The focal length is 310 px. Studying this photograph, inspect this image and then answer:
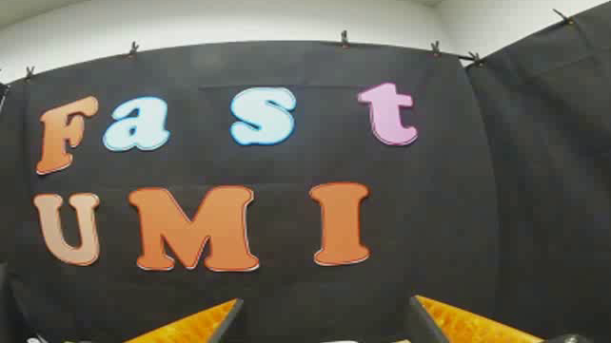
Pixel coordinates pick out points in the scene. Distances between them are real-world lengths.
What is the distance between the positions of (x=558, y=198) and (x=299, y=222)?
0.819m

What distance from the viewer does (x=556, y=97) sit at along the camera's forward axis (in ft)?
2.460

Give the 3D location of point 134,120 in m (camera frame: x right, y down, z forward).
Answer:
(-0.562, -0.203, 0.905)

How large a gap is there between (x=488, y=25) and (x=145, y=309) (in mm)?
2364

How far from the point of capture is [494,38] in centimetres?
147.1

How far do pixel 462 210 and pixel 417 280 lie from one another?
30.5 centimetres

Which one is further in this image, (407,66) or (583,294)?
(407,66)

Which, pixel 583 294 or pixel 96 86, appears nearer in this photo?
pixel 583 294

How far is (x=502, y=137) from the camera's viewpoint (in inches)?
37.98

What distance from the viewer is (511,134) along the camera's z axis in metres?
0.928

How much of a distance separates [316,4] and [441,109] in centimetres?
136.1

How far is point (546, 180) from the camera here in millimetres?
781

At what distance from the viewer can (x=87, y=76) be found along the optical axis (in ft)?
3.031

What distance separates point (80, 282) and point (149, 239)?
358 mm

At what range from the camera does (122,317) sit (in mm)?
773

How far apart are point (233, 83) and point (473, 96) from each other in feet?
2.891

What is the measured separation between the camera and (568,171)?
0.703 meters

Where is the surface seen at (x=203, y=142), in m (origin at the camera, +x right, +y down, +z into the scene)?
(-0.309, -0.102, 0.906)

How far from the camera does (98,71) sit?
93.1 cm

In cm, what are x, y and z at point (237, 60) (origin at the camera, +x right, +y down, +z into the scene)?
(-23.2, -43.2, 97.2)

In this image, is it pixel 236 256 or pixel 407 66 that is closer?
pixel 236 256
